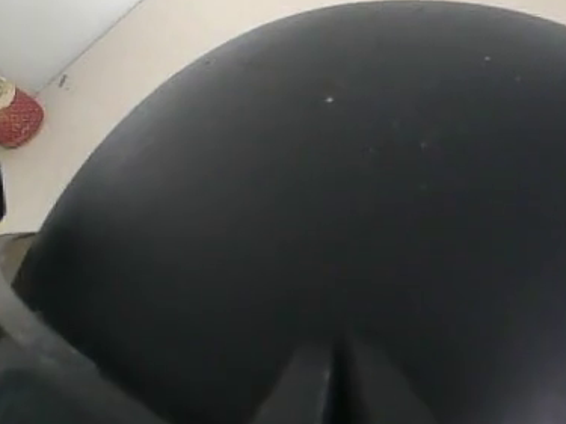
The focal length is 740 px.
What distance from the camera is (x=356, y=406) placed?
0.307 ft

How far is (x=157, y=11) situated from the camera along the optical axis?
0.850 metres

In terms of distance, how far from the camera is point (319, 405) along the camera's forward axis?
92mm

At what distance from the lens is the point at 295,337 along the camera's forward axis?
0.391ft

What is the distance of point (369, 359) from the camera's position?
0.339ft

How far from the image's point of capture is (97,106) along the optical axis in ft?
2.624

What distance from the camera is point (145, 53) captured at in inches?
32.13
